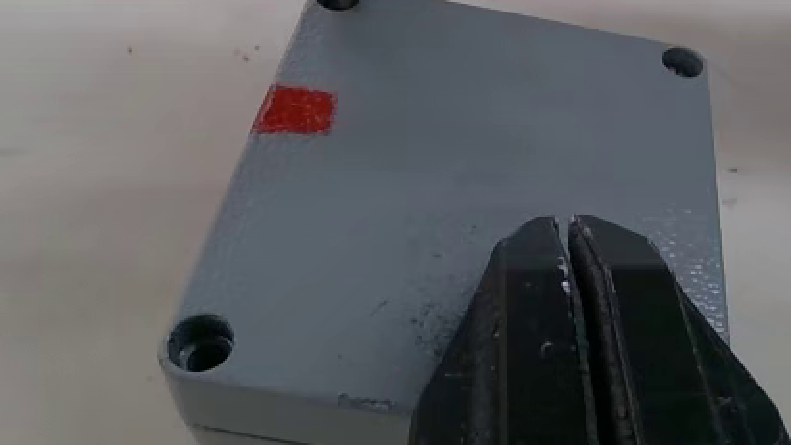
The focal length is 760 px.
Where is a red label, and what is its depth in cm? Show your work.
Location: (292, 110)
Edges: (260, 110), (333, 110)
Size in pixels = 333 − 260 = 73 px
Physical size ≈ 1.1 cm
Distance = focal length × physical size ÷ size in pixels = 760 × 1.1 ÷ 73 = 11.5 cm
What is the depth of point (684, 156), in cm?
11.6
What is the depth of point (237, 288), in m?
0.10
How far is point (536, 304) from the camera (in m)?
0.08
